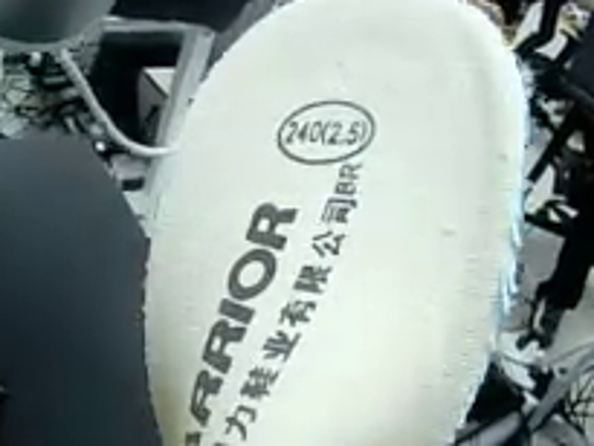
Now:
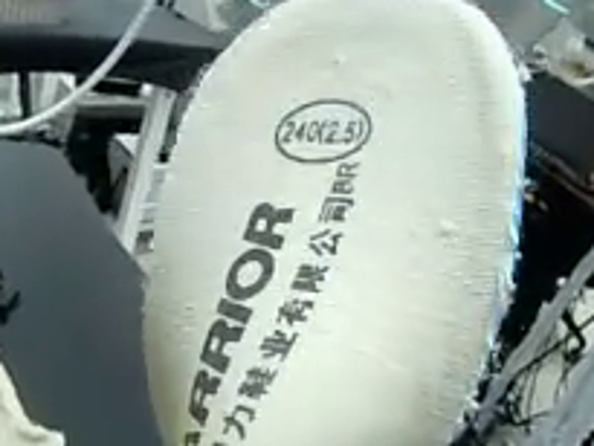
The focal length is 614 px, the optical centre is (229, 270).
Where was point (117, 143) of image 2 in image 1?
[147, 78]
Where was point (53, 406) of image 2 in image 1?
out of view
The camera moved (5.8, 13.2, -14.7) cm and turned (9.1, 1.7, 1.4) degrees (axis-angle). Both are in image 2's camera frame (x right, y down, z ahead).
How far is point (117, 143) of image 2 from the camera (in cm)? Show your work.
Match in image 1: (147, 78)
Lens distortion: too large to triangulate
Estimated depth ≈ 196.2 cm
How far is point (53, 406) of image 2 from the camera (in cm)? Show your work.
Match in image 1: out of view, so can't triangulate
Estimated depth ≈ 43.8 cm
